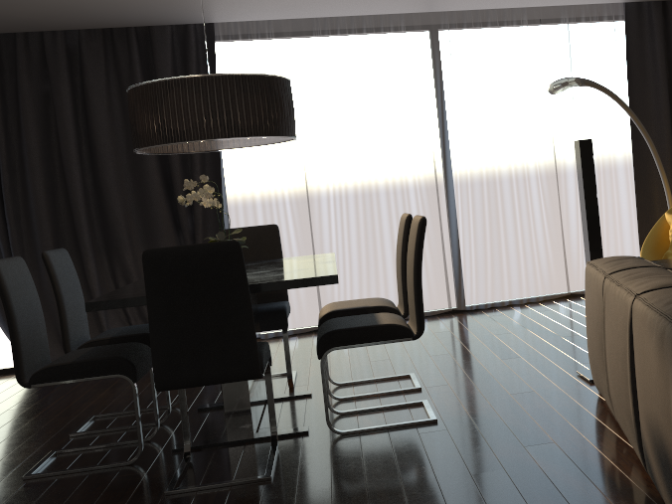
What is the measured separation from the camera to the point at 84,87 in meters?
6.91

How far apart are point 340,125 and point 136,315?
2204mm

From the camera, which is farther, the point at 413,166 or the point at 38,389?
the point at 413,166

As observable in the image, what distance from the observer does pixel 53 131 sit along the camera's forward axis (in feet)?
22.9

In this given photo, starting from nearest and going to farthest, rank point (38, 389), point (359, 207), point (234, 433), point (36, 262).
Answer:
point (234, 433), point (38, 389), point (36, 262), point (359, 207)

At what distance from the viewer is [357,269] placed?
7.38 metres

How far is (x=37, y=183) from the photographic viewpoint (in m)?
6.84

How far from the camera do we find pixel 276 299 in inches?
223

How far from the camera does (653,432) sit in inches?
99.8

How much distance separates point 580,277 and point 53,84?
456cm

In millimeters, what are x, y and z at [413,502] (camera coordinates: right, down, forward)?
(272, 877, 3103)

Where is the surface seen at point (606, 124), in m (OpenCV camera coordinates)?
(2.42, -1.14, 7.56)

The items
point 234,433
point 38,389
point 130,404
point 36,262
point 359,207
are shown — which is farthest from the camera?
point 359,207

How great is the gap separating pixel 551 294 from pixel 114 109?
391 cm

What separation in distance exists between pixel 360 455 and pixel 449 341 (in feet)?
8.39

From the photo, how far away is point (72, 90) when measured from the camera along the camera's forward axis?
6.92 meters

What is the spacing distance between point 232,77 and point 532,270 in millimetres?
4143

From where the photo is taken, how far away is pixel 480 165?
742cm

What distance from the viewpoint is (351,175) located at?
733cm

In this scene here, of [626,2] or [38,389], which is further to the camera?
[626,2]

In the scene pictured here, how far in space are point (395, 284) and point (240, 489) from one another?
402 centimetres

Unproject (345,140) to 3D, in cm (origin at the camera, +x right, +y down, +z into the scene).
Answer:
(8, -93, 736)

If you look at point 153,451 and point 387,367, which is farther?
point 387,367
